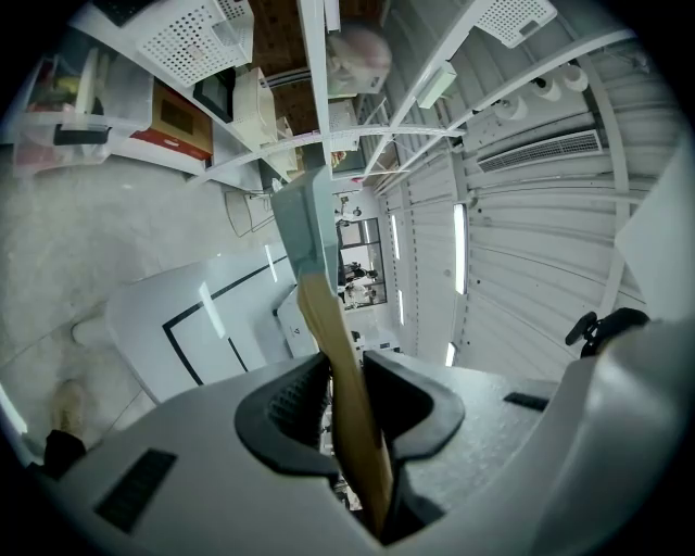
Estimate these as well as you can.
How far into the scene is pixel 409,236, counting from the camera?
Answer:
It's 4.12 m away.
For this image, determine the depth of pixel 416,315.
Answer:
Roughly 4.62 m.
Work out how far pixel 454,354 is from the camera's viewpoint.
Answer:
Looks like 2.33 m.
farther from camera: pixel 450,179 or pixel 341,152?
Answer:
Pixel 450,179 sits farther back.
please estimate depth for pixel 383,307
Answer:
Approximately 4.84 m.
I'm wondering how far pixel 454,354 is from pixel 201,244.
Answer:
Estimated: 3.57 m.
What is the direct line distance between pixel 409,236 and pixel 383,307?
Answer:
About 2.22 m, straight-line.
